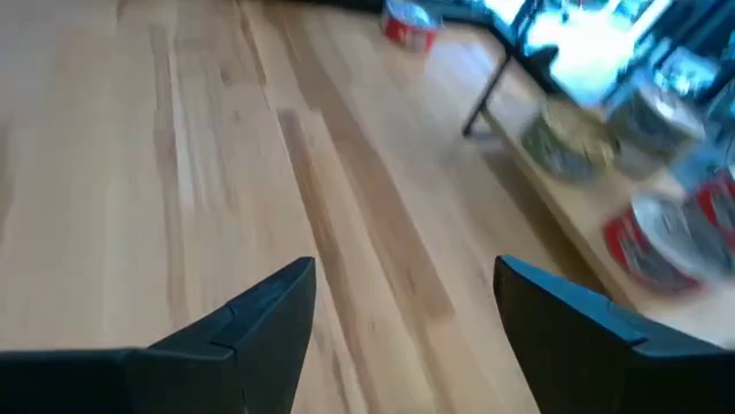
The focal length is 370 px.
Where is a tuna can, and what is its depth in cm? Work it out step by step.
Position in the image: (570, 144)
Edge pixels: (536, 118), (606, 168)
Apparent span = √((606 - 536)² + (168 - 118)²) = 86 px
Real span ≈ 7.6 cm
Distance = focal length · real span / apparent span = 370 · 7.6 / 86 = 32.7 cm
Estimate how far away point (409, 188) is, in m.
0.34
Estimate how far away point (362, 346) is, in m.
0.24
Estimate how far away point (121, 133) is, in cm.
28.6
